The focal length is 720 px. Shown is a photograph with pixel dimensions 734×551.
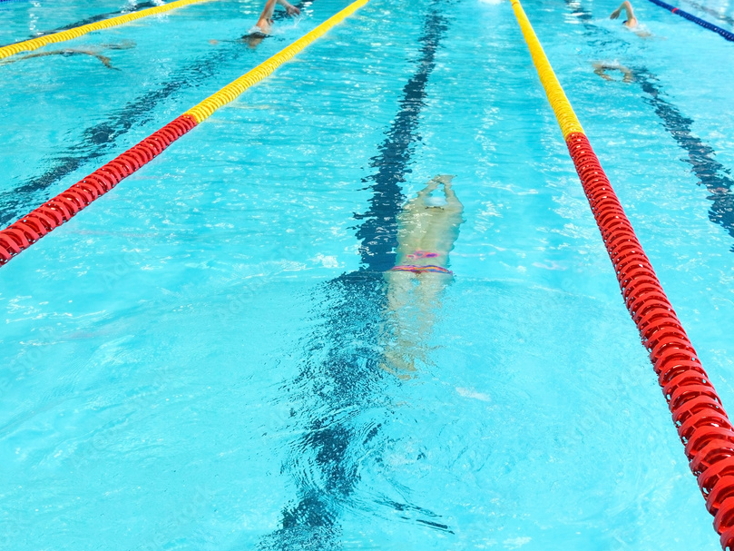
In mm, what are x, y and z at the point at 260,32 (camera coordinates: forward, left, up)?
(7145, 1058, 2423)

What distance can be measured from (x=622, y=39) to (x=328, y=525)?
6.83 m

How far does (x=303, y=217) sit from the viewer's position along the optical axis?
10.6 ft

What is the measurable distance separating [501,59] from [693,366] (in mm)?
4772

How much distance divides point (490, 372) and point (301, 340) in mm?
598

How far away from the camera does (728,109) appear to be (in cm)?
497

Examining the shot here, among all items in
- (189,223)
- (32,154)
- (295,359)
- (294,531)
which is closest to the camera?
(294,531)

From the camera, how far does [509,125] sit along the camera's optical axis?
15.0 ft

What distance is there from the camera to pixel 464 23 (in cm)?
793

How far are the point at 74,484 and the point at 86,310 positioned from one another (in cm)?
89

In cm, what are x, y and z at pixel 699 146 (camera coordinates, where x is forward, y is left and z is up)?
(426, -195, 76)

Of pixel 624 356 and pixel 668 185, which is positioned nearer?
pixel 624 356

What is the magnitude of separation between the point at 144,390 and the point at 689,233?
238cm

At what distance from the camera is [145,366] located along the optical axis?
220cm

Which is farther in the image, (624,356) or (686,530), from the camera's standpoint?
(624,356)

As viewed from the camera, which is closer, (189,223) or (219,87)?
(189,223)

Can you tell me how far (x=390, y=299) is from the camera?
254 centimetres

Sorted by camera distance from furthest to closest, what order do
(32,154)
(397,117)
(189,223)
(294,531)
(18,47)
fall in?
(18,47) → (397,117) → (32,154) → (189,223) → (294,531)

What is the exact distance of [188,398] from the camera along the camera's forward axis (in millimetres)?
2063

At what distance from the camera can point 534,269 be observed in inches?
114

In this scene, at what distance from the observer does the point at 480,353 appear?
2.29m

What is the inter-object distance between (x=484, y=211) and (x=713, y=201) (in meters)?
1.12

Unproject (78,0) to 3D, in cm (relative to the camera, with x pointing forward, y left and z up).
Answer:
(897, 363, 346)
